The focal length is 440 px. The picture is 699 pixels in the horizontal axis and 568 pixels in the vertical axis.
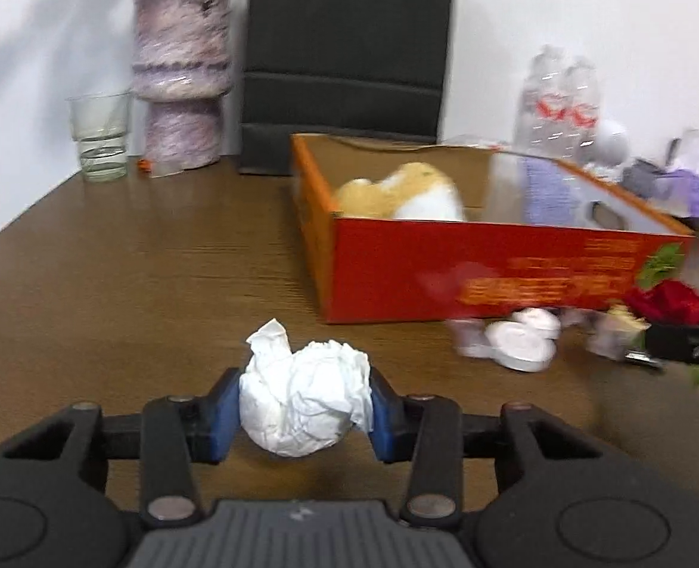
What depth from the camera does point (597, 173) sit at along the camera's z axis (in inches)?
26.48

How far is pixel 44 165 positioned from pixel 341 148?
1.717 feet

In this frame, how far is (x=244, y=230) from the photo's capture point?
38.7 cm

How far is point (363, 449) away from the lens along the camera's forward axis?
0.631ft

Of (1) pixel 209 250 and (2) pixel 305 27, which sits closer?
(1) pixel 209 250

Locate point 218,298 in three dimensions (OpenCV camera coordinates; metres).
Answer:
(-0.087, 0.010, 0.289)

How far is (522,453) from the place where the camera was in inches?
3.04

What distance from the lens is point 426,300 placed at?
11.03 inches

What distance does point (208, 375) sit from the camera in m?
0.22

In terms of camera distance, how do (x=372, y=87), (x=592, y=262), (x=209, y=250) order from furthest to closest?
(x=372, y=87)
(x=209, y=250)
(x=592, y=262)

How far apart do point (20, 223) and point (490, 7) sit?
0.70 m

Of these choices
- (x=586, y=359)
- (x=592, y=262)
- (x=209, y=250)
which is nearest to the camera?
(x=586, y=359)

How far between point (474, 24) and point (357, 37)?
0.23 meters

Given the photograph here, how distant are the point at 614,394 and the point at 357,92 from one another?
0.43 m

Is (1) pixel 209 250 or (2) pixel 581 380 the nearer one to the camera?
(2) pixel 581 380

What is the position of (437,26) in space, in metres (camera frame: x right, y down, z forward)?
(0.116, -0.314, 0.478)

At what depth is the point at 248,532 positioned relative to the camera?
0.05m

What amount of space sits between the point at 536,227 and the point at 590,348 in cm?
9.5

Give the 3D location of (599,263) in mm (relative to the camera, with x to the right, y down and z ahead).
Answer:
(186, -14, 294)

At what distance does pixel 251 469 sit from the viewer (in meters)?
0.17

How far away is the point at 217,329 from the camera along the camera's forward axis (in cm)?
25.9

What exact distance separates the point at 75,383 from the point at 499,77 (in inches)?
27.18

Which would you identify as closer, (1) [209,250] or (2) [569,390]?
(2) [569,390]
